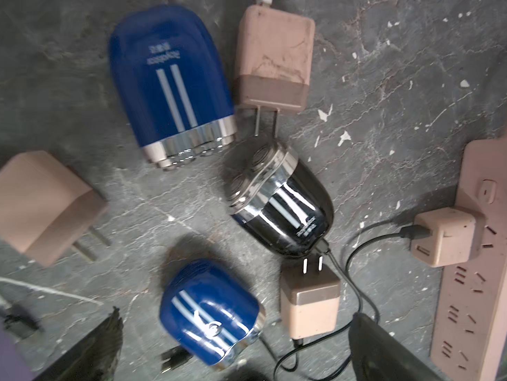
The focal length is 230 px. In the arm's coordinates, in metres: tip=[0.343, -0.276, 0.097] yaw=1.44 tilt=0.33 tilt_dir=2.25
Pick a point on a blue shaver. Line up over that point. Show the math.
Blue shaver: at (168, 77)
Where the gripper would land: (210, 246)
Error right in the picture ≈ -0.022 m
Error up in the picture ≈ 0.098 m
Picture right, in the arm's axes = (cos(yaw), sin(yaw)) = (cos(1.44), sin(1.44)) = (0.130, 0.991)
Picture up, in the arm's axes = (-sin(yaw), cos(yaw)) = (-0.991, 0.130)
Move = error right × picture right + error up × picture up = -0.022 × (0.130, 0.991) + 0.098 × (-0.991, 0.130) = (-0.100, -0.009) m
Target = tip + move = (0.343, -0.276) + (-0.100, -0.009) = (0.243, -0.285) m
Distance to move = √((-0.100)² + (-0.009)²) = 0.100 m
Lined up already (within 0.02 m)? 0.100 ≥ 0.02, so no
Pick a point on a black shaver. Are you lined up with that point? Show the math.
Black shaver: at (279, 200)
Where the gripper would land: (210, 246)
Error right in the picture ≈ 0.037 m
Error up in the picture ≈ 0.038 m
Picture right, in the arm's axes = (cos(yaw), sin(yaw)) = (cos(1.44), sin(1.44)) = (0.130, 0.991)
Picture up, in the arm's axes = (-sin(yaw), cos(yaw)) = (-0.991, 0.130)
Move = error right × picture right + error up × picture up = 0.037 × (0.130, 0.991) + 0.038 × (-0.991, 0.130) = (-0.033, 0.042) m
Target = tip + move = (0.343, -0.276) + (-0.033, 0.042) = (0.310, -0.234) m
Distance to move = √((-0.033)² + 0.042²) = 0.053 m
Lined up (within 0.02 m)? 0.053 ≥ 0.02, so no
